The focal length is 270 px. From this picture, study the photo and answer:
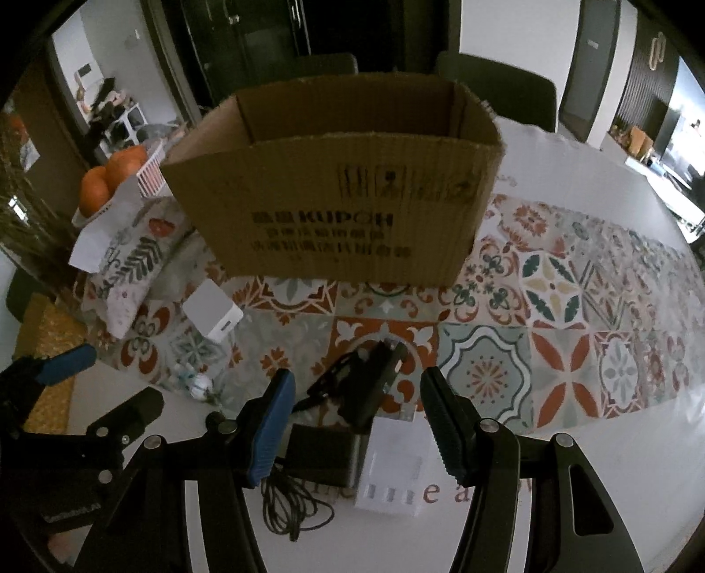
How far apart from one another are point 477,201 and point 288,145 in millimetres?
116

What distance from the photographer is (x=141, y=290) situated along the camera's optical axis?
25.1 centimetres

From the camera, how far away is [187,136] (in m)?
0.161

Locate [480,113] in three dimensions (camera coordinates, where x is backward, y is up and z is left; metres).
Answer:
(-0.144, 0.135, -0.088)

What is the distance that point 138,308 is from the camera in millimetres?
252

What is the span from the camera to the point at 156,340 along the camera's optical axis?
24.7cm

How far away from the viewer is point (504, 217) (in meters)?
0.288

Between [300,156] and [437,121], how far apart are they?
0.574 feet

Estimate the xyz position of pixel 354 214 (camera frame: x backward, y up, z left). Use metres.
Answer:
(-0.175, 0.059, 0.002)

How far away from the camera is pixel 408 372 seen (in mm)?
216

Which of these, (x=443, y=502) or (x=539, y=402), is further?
(x=539, y=402)

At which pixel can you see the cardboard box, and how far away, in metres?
(335, 190), 0.157 metres

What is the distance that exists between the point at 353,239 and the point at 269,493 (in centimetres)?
21.1

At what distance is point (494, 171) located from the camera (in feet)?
0.418

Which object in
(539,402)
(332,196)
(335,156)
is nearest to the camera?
(335,156)

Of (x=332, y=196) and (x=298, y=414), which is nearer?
(x=332, y=196)

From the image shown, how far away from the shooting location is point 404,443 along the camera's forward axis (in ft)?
0.576

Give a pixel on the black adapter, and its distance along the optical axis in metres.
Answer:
(320, 454), 0.167 metres

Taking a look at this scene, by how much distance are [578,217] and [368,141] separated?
36.0 cm
